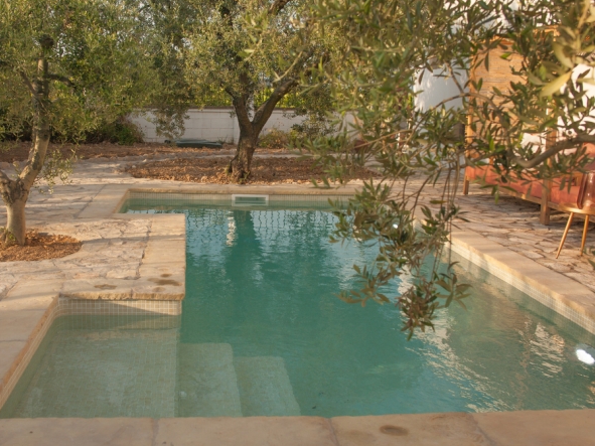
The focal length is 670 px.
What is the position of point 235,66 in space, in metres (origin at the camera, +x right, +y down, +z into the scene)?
(-1.02, -2.54, 10.82)

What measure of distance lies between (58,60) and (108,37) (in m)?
0.52

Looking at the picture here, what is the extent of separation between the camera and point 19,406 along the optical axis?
4.12 m

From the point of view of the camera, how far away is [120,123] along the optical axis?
19.1m

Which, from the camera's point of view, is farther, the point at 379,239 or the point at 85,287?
the point at 85,287

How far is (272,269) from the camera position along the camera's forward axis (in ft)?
25.8

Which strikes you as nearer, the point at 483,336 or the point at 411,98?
the point at 411,98

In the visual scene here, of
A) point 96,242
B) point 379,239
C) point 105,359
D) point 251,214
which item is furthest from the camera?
point 251,214

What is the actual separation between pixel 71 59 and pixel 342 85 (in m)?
4.53

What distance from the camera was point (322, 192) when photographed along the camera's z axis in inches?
480

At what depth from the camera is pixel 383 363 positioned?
5306mm

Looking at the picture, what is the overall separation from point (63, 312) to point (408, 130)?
3.94 metres

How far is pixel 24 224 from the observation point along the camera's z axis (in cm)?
716

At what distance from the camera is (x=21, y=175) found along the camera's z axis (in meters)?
7.07

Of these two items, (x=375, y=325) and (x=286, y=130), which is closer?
(x=375, y=325)

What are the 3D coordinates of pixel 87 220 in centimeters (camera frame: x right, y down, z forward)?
(-277, -3, 873)

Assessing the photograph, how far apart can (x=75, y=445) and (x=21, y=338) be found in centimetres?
161

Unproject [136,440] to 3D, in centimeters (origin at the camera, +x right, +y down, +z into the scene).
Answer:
(-78, 105, 322)

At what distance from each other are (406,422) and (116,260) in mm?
4116

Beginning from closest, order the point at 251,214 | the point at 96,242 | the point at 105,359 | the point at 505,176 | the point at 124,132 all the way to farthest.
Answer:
the point at 505,176
the point at 105,359
the point at 96,242
the point at 251,214
the point at 124,132

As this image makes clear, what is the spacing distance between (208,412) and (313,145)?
242 cm

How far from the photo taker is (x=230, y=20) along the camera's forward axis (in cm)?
1096

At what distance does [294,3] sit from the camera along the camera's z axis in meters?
10.7
